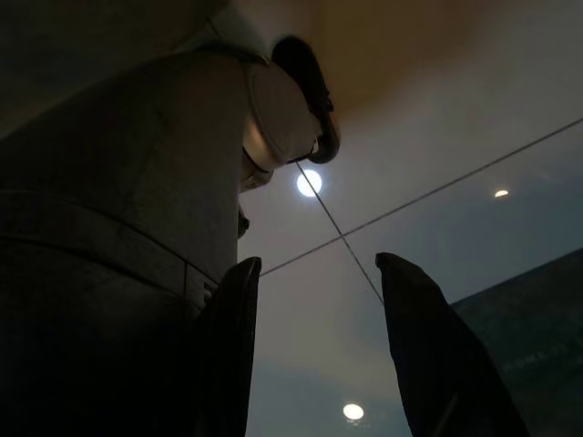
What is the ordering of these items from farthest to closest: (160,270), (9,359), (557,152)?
1. (557,152)
2. (160,270)
3. (9,359)

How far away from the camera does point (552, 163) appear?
0.534 meters

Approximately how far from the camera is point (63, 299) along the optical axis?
74mm

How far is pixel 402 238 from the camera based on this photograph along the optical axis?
1.974 feet

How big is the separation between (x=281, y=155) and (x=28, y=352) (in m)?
0.212

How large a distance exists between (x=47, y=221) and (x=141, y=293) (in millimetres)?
27

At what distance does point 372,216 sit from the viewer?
1.969 ft

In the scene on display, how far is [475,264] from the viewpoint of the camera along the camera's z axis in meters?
0.598

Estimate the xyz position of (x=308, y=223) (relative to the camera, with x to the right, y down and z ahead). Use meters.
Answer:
(0.029, 0.018, 0.631)

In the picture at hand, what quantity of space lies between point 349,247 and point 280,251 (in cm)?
12.1

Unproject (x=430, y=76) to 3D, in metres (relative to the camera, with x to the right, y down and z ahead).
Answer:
(0.196, -0.194, 0.518)

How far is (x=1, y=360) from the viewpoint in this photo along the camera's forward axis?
0.221 ft

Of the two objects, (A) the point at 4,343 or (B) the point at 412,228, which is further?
(B) the point at 412,228

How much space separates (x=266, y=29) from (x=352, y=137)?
7.76 inches

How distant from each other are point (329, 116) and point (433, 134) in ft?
0.516

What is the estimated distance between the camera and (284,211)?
631mm

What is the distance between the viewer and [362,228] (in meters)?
0.608

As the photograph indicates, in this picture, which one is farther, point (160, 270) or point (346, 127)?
point (346, 127)

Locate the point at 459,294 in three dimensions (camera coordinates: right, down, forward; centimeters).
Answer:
(28.3, 13.7, 61.7)

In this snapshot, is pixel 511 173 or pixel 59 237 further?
pixel 511 173

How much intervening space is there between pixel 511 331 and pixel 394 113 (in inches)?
16.53

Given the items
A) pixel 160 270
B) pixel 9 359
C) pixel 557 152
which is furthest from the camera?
pixel 557 152

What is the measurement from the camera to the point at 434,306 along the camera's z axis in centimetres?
8.0
